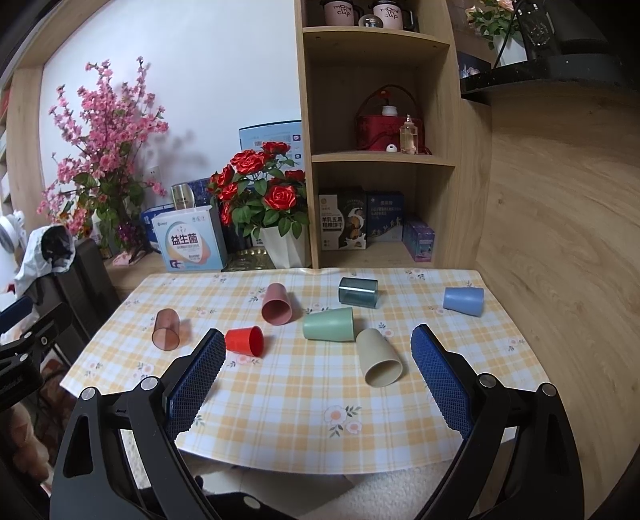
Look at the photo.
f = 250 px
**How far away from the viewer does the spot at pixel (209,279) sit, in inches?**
31 in

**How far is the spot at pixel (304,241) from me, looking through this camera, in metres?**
0.76 m

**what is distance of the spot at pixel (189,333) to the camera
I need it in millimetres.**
551 mm

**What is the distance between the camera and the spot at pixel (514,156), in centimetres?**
44 cm

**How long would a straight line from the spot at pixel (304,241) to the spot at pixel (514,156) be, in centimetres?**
67 cm

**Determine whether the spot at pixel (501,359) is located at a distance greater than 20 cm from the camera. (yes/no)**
yes

